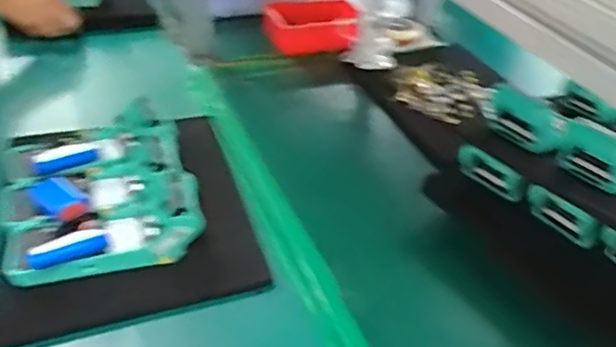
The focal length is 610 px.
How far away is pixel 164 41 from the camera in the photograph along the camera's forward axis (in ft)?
3.731

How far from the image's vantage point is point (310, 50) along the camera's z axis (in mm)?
1114

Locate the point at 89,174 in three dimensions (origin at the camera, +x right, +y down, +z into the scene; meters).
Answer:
(-0.244, -0.001, 0.765)

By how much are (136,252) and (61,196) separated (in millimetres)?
142

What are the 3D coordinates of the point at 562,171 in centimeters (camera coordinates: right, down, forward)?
(30.0, -0.2, 67.7)

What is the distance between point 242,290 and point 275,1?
0.706 meters

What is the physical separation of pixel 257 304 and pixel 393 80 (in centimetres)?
50.4

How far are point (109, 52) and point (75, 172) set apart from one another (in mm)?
398

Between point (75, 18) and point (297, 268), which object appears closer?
point (297, 268)

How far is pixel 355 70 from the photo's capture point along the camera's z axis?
1.066 m

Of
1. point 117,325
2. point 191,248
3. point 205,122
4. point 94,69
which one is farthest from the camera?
point 94,69

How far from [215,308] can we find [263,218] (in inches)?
5.32

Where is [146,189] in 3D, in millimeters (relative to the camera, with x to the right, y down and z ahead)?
(-168, 15, 706)

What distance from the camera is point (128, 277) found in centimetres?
65.8

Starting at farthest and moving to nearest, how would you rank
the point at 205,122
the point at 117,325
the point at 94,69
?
the point at 94,69 > the point at 205,122 > the point at 117,325

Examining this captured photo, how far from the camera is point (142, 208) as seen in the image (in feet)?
2.296

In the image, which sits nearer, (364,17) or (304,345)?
(304,345)

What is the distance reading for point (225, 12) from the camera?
3.789 ft

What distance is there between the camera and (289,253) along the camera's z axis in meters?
0.692

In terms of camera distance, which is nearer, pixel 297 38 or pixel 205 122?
pixel 205 122

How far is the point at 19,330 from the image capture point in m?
0.611

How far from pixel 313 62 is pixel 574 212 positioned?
22.21 inches

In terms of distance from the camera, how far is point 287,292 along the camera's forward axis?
2.154 feet
